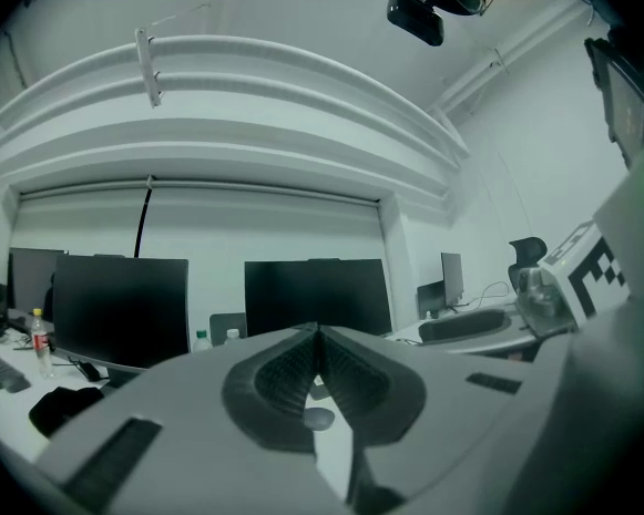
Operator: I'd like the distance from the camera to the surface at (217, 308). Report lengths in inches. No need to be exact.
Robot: 30 in
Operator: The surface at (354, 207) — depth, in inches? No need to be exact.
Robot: 50 in
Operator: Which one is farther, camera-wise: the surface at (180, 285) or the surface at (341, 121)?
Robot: The surface at (341, 121)
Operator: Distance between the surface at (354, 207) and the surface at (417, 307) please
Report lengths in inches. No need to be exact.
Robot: 35 in
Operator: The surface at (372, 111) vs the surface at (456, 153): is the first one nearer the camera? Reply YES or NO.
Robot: NO
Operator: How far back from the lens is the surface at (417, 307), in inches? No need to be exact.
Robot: 43 in
